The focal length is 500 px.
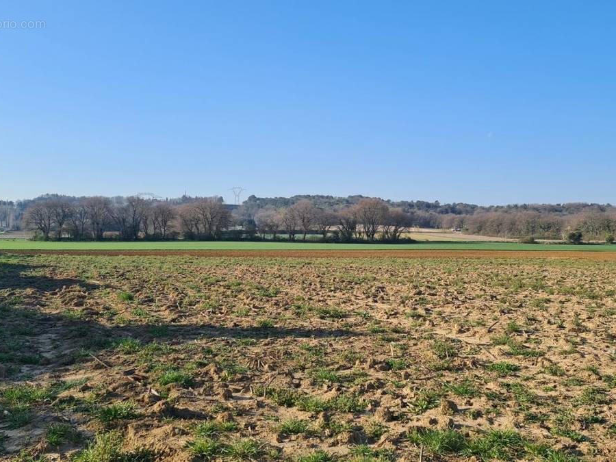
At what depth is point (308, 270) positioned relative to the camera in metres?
35.8

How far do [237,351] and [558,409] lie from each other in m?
6.82

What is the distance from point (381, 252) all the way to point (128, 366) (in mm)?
60335

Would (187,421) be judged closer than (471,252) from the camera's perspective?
Yes

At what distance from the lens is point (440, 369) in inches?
390

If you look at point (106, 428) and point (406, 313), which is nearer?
point (106, 428)

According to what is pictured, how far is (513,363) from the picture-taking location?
10.3 meters

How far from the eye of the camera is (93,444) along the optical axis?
6.23 metres

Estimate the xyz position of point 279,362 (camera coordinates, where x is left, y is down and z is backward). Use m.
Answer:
(0.59, 2.77, -10.49)

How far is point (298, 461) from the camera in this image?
5789mm

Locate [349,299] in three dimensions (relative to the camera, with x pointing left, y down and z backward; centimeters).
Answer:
(-174, 286, -2062)

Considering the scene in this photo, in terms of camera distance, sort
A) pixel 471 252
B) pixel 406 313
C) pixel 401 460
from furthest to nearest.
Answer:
1. pixel 471 252
2. pixel 406 313
3. pixel 401 460

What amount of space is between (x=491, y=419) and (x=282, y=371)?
416 centimetres

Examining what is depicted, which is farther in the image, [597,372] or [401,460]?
[597,372]

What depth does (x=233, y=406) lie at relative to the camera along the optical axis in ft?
25.5

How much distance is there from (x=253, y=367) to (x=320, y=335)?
3.64 m

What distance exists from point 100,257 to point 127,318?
4163 centimetres

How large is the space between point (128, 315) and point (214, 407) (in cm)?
958

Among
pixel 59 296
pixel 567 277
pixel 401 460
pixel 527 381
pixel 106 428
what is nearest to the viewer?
pixel 401 460

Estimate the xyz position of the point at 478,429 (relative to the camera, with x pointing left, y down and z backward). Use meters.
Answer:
(-2.32, 2.71, -6.65)

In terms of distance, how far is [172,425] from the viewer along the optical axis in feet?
22.4

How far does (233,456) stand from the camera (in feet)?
19.4

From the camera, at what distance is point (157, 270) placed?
35.3m
